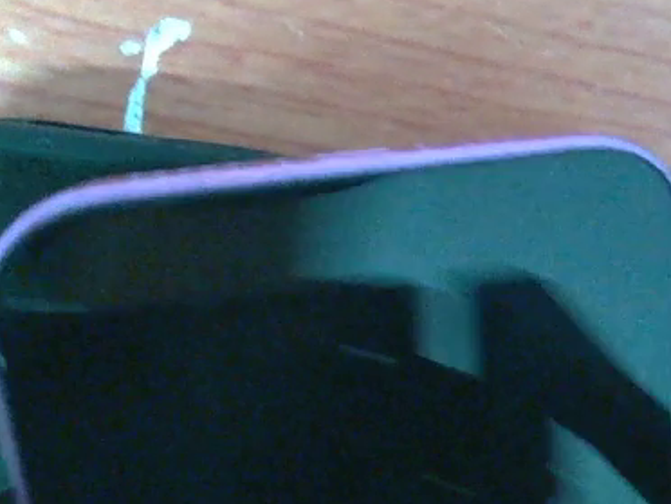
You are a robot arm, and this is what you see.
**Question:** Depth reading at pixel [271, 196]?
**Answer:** 7 cm

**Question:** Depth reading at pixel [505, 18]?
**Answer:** 9 cm

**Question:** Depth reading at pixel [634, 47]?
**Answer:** 9 cm

